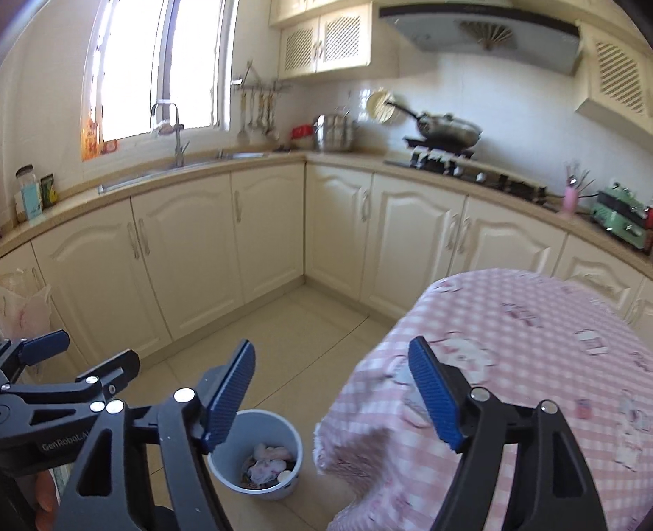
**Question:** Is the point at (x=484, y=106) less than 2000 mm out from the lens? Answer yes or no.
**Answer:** Yes.

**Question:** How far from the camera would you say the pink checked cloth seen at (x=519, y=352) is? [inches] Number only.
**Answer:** 9.3

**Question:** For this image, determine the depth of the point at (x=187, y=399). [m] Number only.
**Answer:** 0.069

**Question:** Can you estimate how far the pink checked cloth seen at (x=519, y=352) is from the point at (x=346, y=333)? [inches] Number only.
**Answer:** 42.4

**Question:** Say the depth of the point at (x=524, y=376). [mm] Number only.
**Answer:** 204

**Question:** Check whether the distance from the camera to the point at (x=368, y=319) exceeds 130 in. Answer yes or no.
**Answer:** No.

